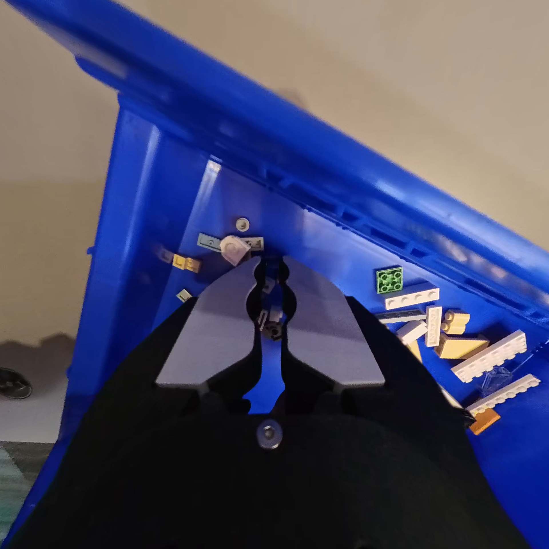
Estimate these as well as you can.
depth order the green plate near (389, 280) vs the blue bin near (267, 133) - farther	the green plate
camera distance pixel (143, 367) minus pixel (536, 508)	-7.4 cm
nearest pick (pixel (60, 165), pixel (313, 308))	pixel (313, 308)
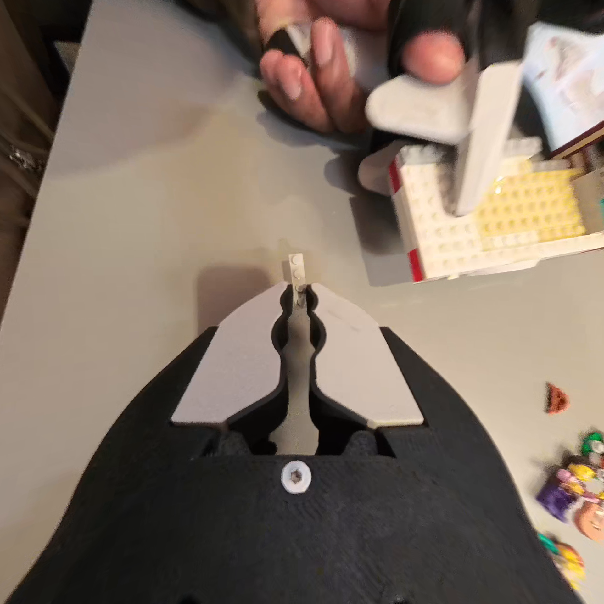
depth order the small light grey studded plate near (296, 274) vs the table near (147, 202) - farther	the table
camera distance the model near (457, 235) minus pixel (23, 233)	-3.8 cm
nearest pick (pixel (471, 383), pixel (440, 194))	pixel (440, 194)
